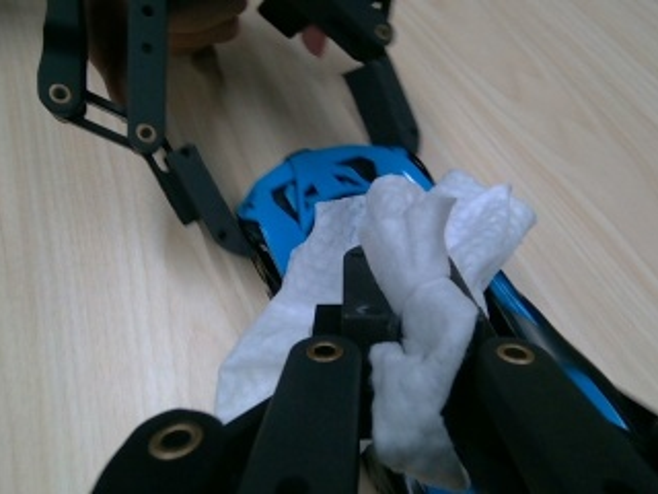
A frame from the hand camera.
Given pixel (206,27) and the crumpled white wet wipe at (418,309), return the one farther from the camera. Pixel (206,27)
Tell me which of pixel (116,182) and pixel (260,355) is more distant from the lens. Pixel (116,182)
Pixel (624,272) or pixel (603,173): which one is nearer the camera? Pixel (624,272)
Pixel (397,332) nearer to the lens than pixel (364,87)? Return a boolean. True
